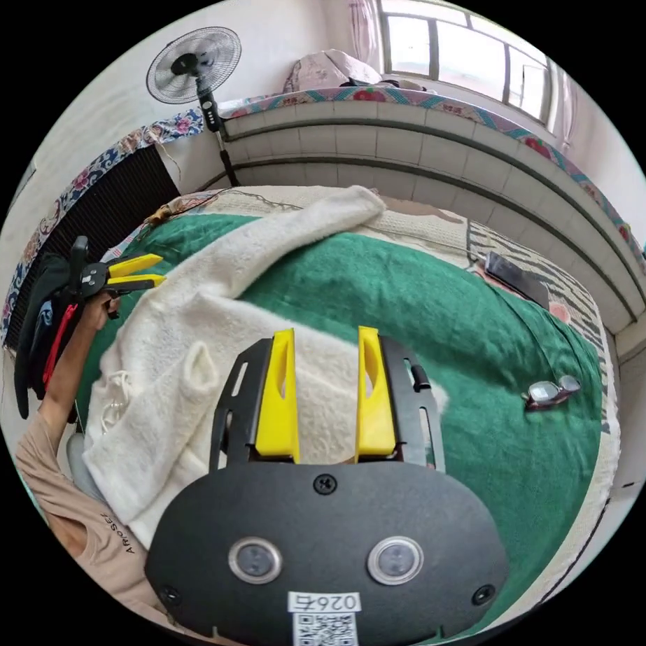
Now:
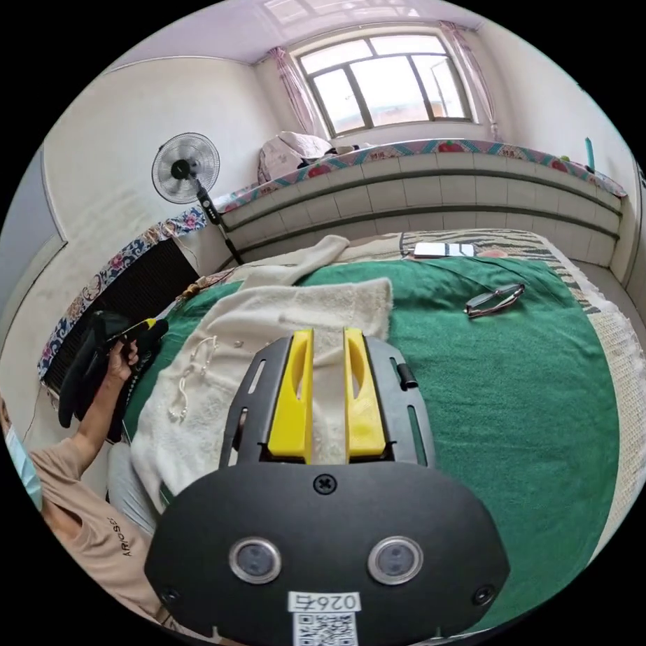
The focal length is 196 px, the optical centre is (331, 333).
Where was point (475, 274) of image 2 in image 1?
[548, 346]
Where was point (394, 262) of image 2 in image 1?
[463, 274]
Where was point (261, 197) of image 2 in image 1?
[281, 107]
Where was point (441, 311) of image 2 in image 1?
[503, 388]
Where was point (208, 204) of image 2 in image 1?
[209, 105]
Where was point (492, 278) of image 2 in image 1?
[559, 358]
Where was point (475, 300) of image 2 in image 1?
[538, 387]
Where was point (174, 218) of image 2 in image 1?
[164, 120]
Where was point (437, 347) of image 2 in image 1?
[485, 452]
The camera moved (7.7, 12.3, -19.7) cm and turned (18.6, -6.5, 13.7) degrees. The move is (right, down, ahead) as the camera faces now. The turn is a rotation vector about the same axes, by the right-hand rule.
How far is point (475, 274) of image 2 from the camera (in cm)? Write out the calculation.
Match in image 1: (548, 346)
Lens distortion: too large to triangulate
Depth ≈ 36.0 cm
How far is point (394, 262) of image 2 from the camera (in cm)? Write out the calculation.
Match in image 1: (463, 274)
Lens distortion: too large to triangulate
Depth ≈ 48.7 cm
